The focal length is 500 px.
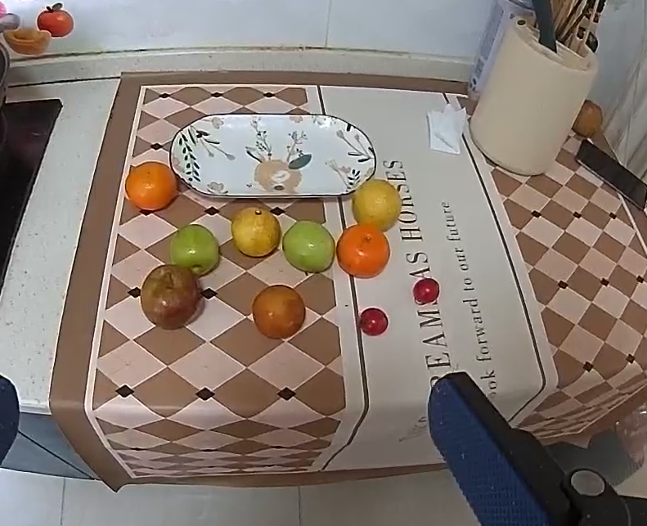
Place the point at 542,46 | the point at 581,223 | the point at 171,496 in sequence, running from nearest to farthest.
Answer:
1. the point at 542,46
2. the point at 581,223
3. the point at 171,496

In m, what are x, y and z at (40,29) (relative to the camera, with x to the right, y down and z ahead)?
(-0.444, -0.379, 0.651)

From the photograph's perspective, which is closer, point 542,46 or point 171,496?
point 542,46

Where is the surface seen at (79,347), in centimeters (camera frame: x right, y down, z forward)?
(-25.9, 9.5, 49.0)

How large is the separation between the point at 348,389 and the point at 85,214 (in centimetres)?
38.9

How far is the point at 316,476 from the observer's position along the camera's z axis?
0.737m

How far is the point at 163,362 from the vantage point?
0.499 meters

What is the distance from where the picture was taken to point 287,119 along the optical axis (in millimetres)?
699

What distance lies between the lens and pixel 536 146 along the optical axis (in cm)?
69.3

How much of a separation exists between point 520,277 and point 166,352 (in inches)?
17.74

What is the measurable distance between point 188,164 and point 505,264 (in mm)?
442

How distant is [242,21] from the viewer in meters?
0.717

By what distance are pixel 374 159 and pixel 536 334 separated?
0.316 metres

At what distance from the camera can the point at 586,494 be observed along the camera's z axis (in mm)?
75

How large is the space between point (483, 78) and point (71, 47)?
27.21 inches

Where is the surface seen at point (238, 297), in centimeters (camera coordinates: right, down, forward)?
(-9.5, 3.9, 55.7)

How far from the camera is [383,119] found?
76.4 centimetres

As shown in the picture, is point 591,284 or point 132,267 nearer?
point 132,267

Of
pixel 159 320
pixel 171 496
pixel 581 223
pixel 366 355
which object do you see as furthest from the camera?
pixel 171 496

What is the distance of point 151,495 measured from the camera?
3.572 feet

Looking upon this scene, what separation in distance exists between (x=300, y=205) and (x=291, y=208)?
0.043 feet

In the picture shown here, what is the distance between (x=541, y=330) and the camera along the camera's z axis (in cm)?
59.0

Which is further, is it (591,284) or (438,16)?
(438,16)
